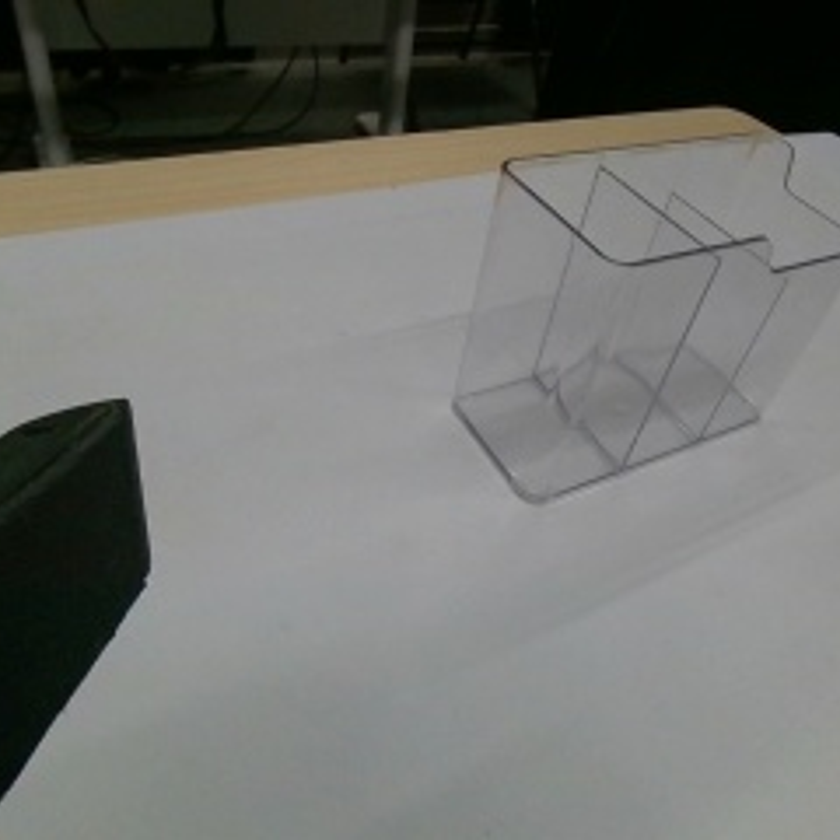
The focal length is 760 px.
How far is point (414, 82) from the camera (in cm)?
215.6
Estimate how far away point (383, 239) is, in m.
0.38
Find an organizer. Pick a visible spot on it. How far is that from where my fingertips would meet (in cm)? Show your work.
Where the fingertips would meet: pixel (529, 433), depth ≈ 11.2 cm
Organizer: pixel (649, 334), depth ≈ 23.1 cm
Forward = object depth - fingertip depth = 23.1 - 11.2 = 11.9 cm
Right of the fingertips ≈ 4.7 cm
Down from the fingertips ≈ -2.8 cm
Straight-line distance = √(forward² + right² + down²) = √(11.9² + 4.7² + (-2.8)²) = 13.1 cm
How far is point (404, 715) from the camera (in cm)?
20.9
